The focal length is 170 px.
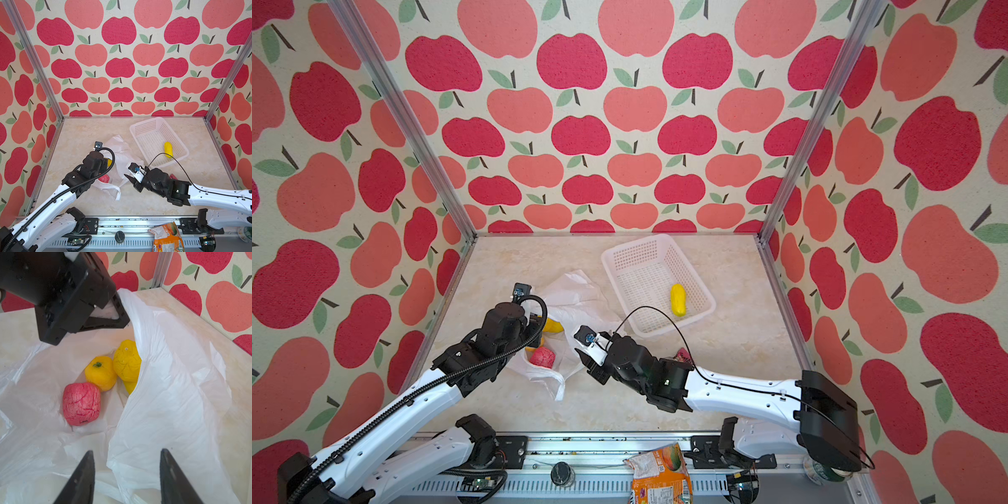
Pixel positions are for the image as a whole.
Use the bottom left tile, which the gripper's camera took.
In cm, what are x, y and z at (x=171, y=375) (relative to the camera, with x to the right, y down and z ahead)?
(4.5, -0.3, 16.7)

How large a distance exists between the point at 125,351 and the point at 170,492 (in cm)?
24.5

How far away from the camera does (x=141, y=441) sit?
0.612 ft

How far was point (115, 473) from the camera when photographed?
0.208m

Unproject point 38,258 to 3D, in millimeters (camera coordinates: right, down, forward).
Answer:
(-59, -76, 109)

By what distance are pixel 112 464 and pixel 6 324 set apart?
433mm

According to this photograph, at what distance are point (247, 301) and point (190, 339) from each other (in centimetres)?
46.4

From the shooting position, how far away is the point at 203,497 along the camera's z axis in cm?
13.4

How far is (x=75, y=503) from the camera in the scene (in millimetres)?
65

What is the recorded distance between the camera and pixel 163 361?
0.168 meters

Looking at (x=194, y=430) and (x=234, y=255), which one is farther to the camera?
(x=234, y=255)

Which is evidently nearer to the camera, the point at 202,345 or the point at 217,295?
the point at 202,345

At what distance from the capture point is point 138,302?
0.171m

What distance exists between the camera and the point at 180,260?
0.657 meters

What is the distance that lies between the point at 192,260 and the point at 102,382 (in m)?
0.597

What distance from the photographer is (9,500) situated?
0.243m

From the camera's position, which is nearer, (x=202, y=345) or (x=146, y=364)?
(x=146, y=364)
